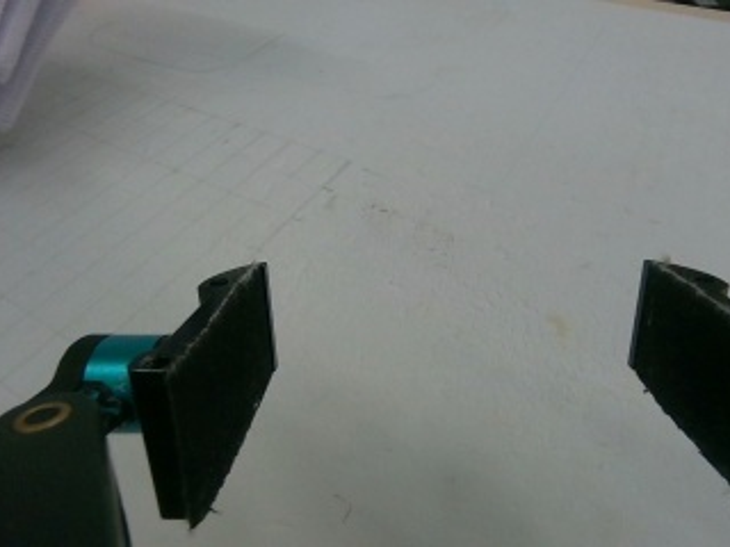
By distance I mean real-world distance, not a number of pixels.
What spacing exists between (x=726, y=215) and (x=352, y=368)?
178 mm

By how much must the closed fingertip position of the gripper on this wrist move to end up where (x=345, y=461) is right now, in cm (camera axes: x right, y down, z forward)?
(-2.3, 5.1, 4.1)

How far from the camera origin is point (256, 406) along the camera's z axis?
9.4cm

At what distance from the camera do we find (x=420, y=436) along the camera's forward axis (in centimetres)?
15.6

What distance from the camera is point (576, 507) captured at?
5.41 inches

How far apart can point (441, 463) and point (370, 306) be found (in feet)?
0.214

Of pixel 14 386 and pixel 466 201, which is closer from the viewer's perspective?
pixel 14 386

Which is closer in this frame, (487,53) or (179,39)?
(487,53)

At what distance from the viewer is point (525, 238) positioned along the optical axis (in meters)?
0.208

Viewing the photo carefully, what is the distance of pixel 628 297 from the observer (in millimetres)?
183

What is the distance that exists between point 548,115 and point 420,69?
90 mm

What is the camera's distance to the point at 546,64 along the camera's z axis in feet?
1.005

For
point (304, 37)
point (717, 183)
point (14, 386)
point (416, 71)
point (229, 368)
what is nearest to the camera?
point (229, 368)

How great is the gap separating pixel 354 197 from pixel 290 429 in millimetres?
115

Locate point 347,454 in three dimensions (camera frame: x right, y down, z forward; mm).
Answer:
(-5, 56, 154)

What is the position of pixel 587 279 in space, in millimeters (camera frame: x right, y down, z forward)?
(88, 2, 191)

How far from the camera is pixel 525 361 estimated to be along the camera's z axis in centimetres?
17.0

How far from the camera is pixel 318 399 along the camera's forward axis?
168 millimetres

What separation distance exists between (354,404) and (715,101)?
0.266 metres

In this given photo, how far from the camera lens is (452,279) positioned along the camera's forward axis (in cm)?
19.7

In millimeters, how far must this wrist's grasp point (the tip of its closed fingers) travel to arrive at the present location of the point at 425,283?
85

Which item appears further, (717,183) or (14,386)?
(717,183)

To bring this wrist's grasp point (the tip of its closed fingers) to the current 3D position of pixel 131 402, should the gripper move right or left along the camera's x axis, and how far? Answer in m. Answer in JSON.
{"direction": "left", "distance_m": 0.052}

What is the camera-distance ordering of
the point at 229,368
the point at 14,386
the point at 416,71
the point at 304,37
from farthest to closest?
1. the point at 304,37
2. the point at 416,71
3. the point at 14,386
4. the point at 229,368

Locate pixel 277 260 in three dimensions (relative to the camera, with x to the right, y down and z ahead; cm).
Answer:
(-3.6, -0.5, 21.2)

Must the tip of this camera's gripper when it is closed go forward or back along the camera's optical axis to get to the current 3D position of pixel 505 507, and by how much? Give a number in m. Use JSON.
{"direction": "forward", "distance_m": 0.028}
